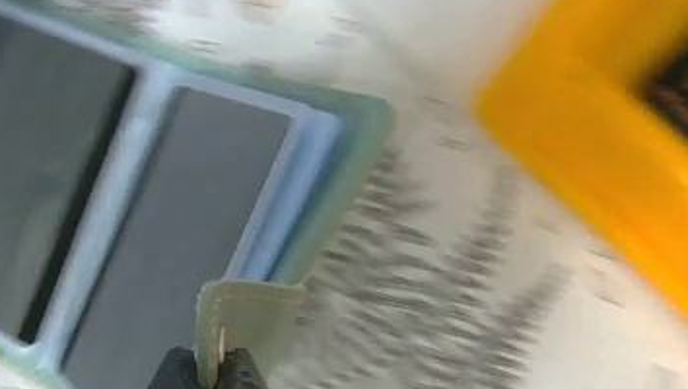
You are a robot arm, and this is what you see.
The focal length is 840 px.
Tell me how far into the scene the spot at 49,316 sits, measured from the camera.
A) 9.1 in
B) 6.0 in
A
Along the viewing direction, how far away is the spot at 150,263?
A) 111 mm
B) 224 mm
B
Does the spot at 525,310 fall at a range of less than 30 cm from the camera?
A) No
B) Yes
B
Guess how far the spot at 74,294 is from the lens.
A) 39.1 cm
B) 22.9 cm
B
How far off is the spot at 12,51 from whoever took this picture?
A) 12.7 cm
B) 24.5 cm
B
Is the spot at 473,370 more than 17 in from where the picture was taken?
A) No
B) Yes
A
